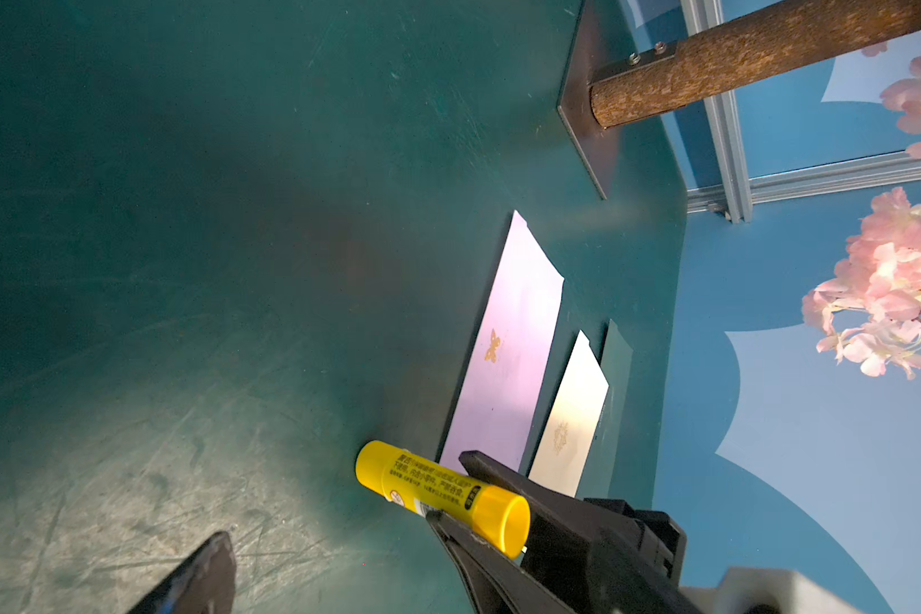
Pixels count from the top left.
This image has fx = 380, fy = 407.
<question>How far are the gripper fingertips from the glue stick?</question>
<answer>9.3 centimeters</answer>
